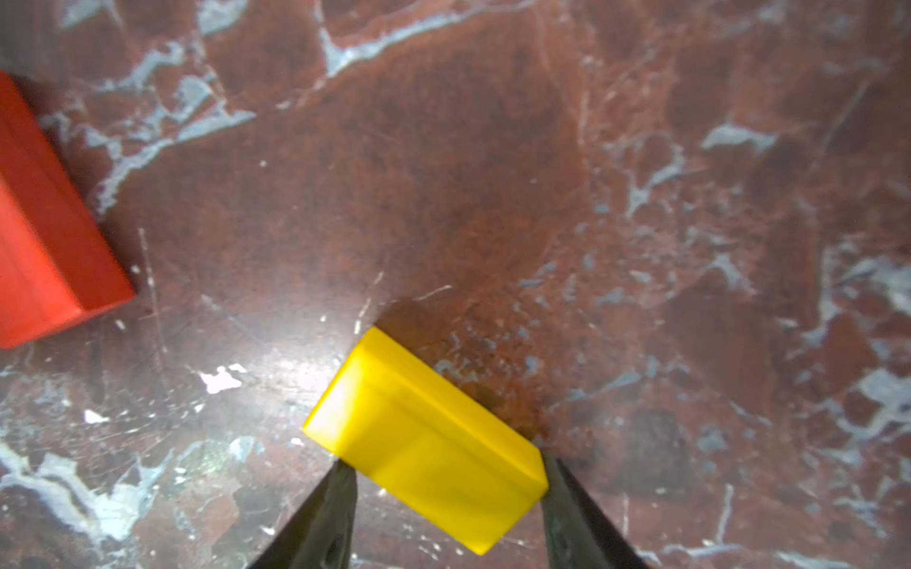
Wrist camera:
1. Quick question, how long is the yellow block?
5.9 cm
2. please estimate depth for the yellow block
8.0 cm
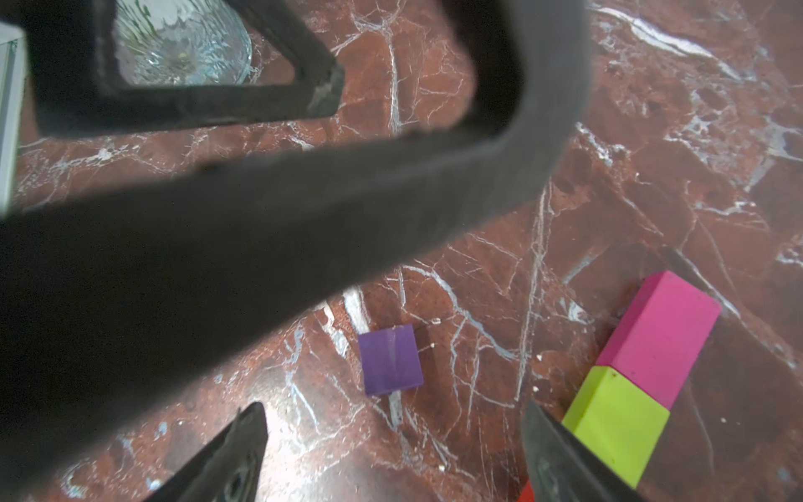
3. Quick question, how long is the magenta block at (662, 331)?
5.8 cm
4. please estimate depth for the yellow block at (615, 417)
13.0 cm
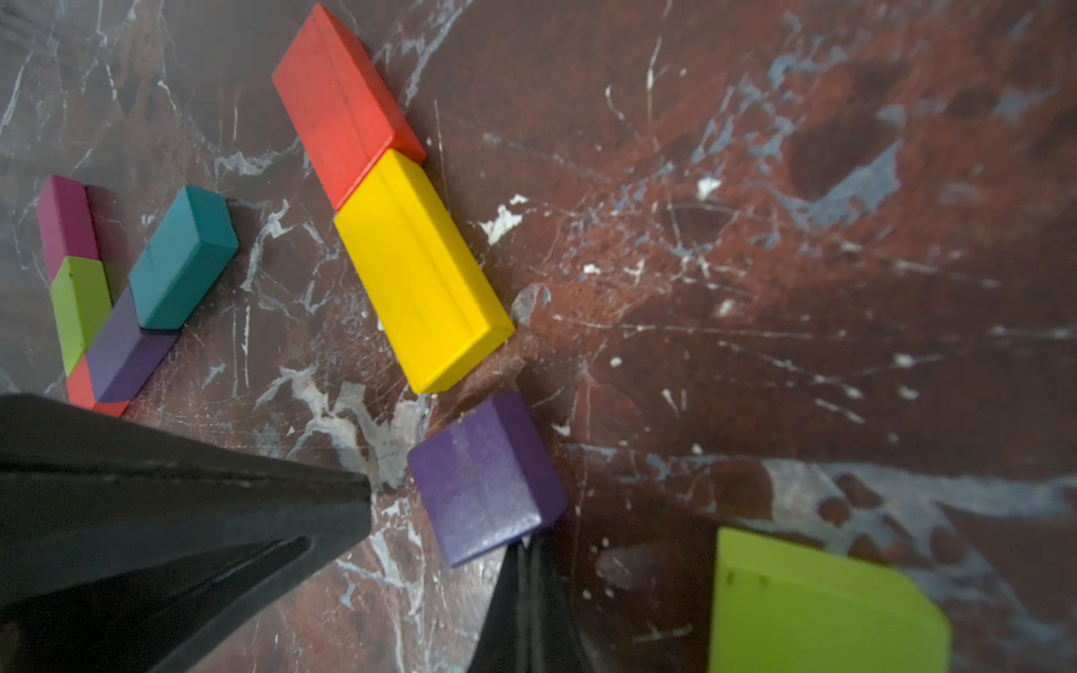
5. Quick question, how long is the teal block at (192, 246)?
6.6 cm
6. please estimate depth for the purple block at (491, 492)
8.7 cm
